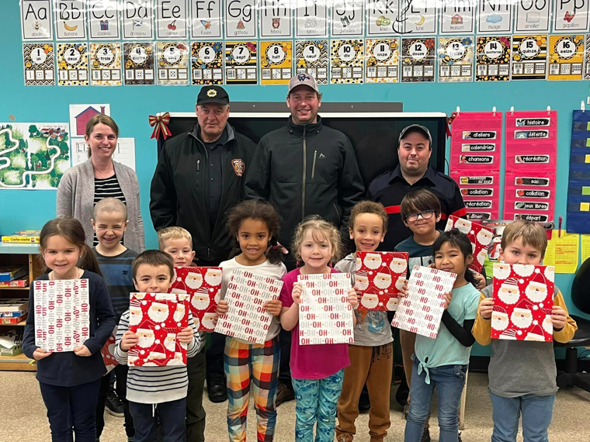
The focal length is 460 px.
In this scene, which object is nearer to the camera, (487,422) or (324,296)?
(324,296)

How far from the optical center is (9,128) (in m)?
4.28

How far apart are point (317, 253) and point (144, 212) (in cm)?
252

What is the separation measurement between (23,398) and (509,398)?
10.5 feet

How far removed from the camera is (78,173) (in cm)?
292

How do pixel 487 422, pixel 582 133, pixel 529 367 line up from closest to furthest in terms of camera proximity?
pixel 529 367 < pixel 487 422 < pixel 582 133

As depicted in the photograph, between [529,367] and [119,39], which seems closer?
[529,367]

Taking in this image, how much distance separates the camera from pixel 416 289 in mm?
2197

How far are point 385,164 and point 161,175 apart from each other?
62.7 inches

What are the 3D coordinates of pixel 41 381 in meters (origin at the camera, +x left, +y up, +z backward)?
(1.12, -0.71, -2.05)

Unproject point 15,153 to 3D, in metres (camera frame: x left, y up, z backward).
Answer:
(2.58, 0.63, -4.30)

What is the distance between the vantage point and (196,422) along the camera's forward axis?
2.35 m

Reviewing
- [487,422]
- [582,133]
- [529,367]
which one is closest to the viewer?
[529,367]

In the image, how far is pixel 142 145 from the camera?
418 centimetres

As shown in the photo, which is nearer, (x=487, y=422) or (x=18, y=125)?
(x=487, y=422)

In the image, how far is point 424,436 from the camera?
8.87 feet

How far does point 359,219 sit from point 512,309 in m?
0.82

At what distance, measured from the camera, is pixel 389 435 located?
2.85 m

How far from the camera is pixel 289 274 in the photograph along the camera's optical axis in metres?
2.29

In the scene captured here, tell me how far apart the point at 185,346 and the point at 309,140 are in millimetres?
1611

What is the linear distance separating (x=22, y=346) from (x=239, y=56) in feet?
9.49

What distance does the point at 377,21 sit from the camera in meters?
3.89

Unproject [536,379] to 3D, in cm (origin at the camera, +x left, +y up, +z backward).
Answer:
(-102, -67, -196)
